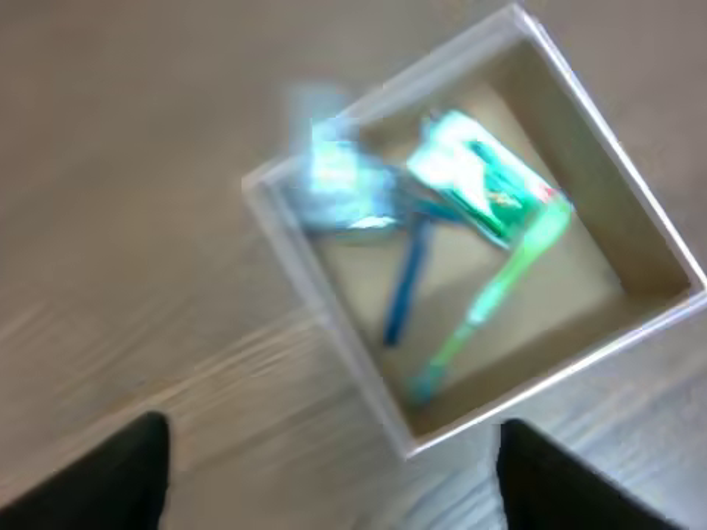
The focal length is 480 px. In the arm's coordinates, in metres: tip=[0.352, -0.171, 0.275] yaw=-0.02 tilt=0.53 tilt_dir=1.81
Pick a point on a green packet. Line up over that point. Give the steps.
Green packet: pixel (461, 162)
Going straight down, the gripper lands at: (388, 329)
Offset right in the image ≈ 0.054 m
Offset up in the image ≈ 0.123 m
Image right, in the arm's axes = (cos(yaw), sin(yaw)) = (cos(-0.02), sin(-0.02)) = (1.000, -0.020)
Image up, in the arm's axes = (-sin(yaw), cos(yaw)) = (0.020, 1.000)
Move = offset right * image right + offset up * image up = 0.054 * (1.000, -0.020) + 0.123 * (0.020, 1.000) = (0.056, 0.122) m
Goal = tip + move = (0.352, -0.171) + (0.056, 0.122) = (0.408, -0.049) m
Distance to move = sqrt(0.056^2 + 0.122^2) = 0.134 m
Lined up to begin with (within 0.02 m)? 0.134 >= 0.02, so no
